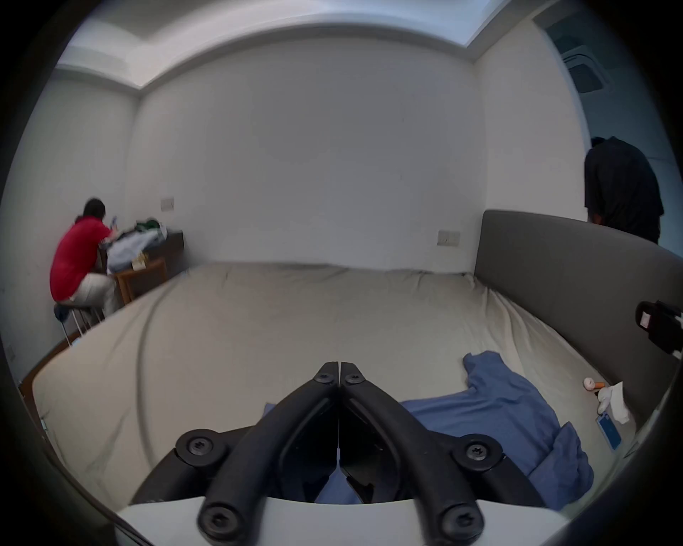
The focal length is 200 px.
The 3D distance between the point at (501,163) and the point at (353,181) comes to 1.036 meters.
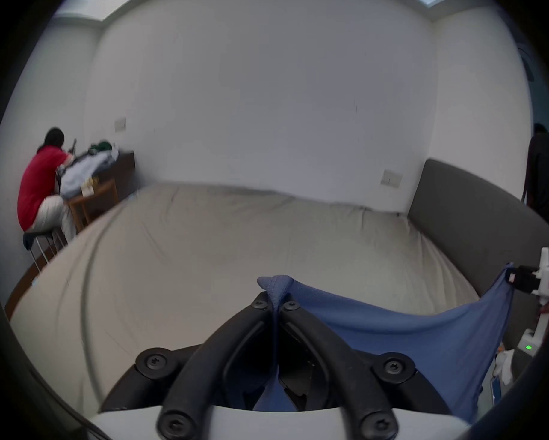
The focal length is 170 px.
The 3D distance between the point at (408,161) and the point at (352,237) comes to 0.801 meters.
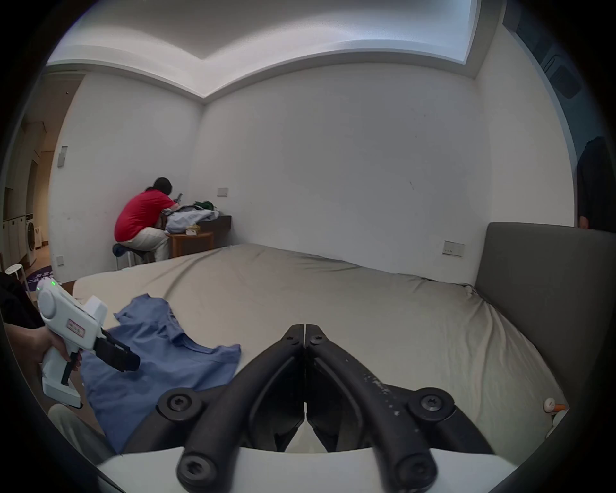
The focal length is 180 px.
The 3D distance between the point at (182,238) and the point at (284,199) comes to 0.909 meters.
